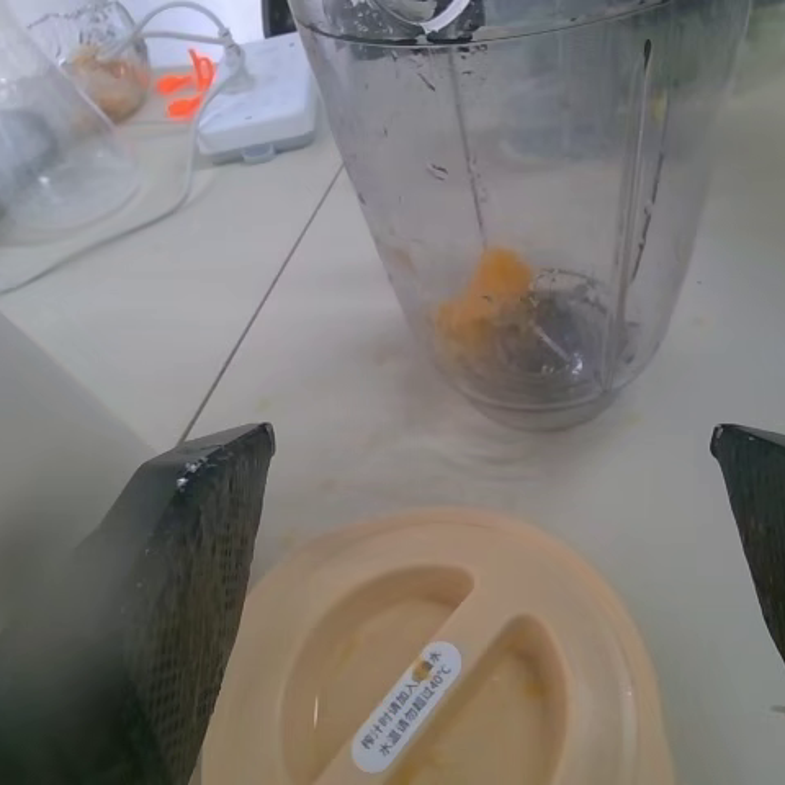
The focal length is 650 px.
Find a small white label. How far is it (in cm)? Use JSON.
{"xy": [404, 710], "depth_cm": 16.9}
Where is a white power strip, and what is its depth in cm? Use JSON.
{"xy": [255, 123], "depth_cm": 45.7}
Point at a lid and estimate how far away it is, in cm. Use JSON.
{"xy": [426, 646], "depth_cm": 19.0}
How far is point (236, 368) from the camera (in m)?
0.317
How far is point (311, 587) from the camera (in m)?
0.205
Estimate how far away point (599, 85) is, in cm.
14.1
